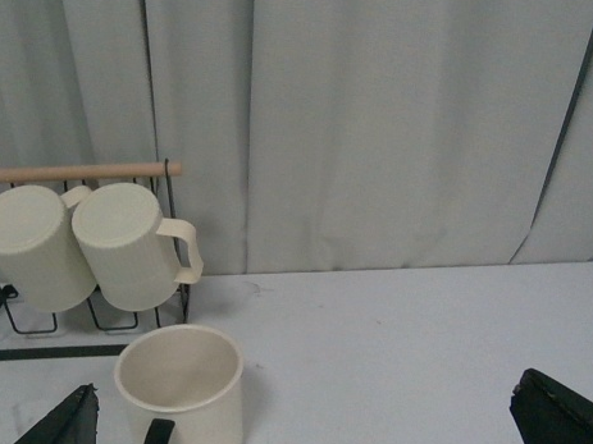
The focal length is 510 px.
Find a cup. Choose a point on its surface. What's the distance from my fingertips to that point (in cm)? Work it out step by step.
Where the fingertips would meet: at (284, 388), depth ≈ 10.0 cm
Cup: at (179, 372), depth ≈ 43.6 cm
Forward = object depth - fingertip depth = 43.6 - 10.0 = 33.6 cm
Right of the fingertips ≈ -6.3 cm
Down from the fingertips ≈ 6.3 cm
Total distance = √(forward² + right² + down²) = √(33.6² + (-6.3)² + 6.3²) = 34.8 cm
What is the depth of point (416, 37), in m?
0.478
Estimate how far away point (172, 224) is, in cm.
42.7
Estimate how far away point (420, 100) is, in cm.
51.1
